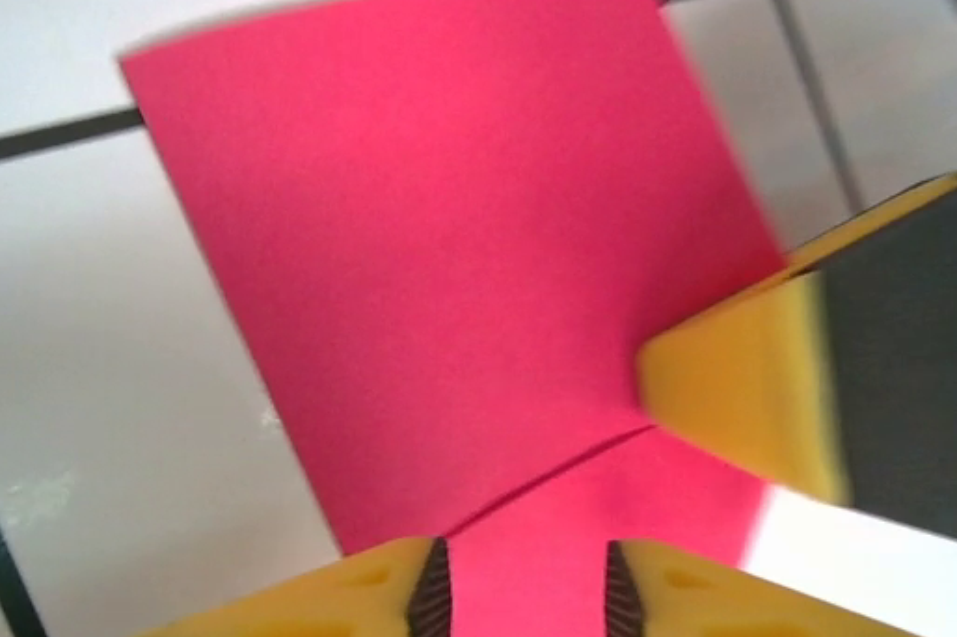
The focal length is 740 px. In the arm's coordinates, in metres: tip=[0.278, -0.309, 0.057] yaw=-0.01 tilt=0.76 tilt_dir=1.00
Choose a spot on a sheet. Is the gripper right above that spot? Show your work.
Sheet: pixel (447, 226)
Where the gripper would land: (411, 527)
Offset right in the picture ≈ 0.005 m
Offset up in the picture ≈ 0.057 m
Picture right, in the arm's axes = (cos(yaw), sin(yaw)) = (cos(-0.01), sin(-0.01)) = (1.000, -0.010)
Picture up, in the arm's axes = (-sin(yaw), cos(yaw)) = (0.010, 1.000)
Move = offset right * picture right + offset up * picture up = 0.005 * (1.000, -0.010) + 0.057 * (0.010, 1.000) = (0.006, 0.057) m
Goal = tip + move = (0.278, -0.309) + (0.006, 0.057) = (0.284, -0.252) m
Distance to move = sqrt(0.006^2 + 0.057^2) = 0.057 m
Lined up (within 0.02 m)? 0.057 >= 0.02, so no
